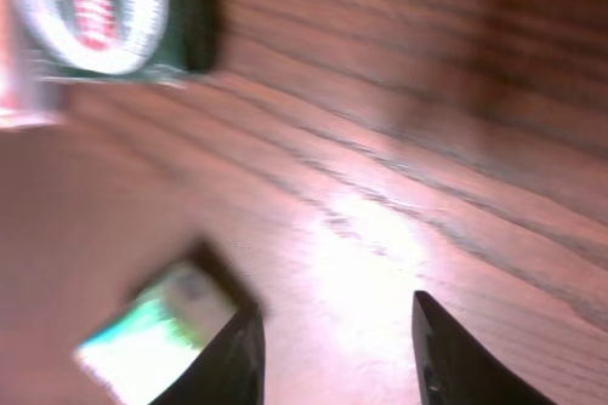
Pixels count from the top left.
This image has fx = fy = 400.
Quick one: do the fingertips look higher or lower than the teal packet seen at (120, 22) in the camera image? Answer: lower
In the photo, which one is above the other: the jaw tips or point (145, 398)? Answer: the jaw tips
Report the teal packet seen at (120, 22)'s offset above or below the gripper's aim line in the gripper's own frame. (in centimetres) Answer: up: 6.7 centimetres
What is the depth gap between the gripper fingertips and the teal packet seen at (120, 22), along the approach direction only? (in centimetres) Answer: roughly 6.4 centimetres
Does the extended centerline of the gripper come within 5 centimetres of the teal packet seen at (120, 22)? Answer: no
